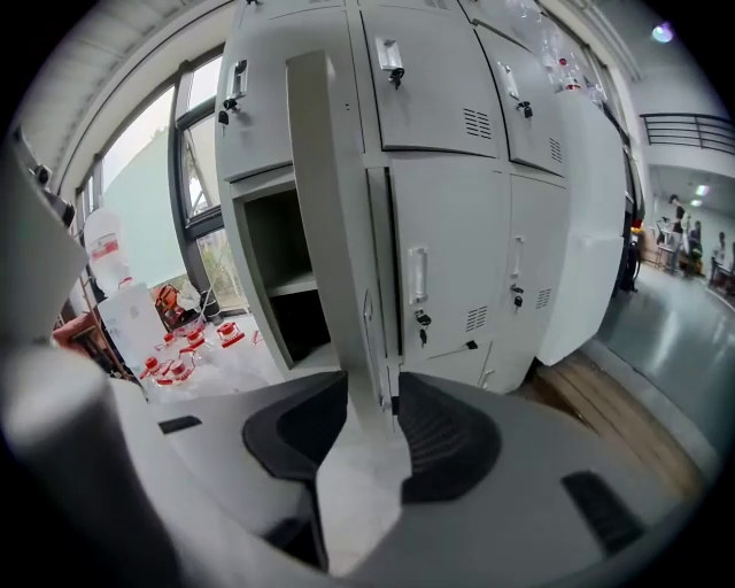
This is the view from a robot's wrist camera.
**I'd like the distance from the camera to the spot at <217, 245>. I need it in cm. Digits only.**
99.7

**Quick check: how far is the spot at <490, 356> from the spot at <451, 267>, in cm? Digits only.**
38.6

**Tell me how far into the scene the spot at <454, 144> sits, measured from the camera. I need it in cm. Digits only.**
25.9

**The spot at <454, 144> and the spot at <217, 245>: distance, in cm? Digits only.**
147.2

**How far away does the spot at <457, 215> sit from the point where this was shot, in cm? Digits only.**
30.1

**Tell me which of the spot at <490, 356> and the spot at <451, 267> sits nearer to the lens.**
spot at <451, 267>

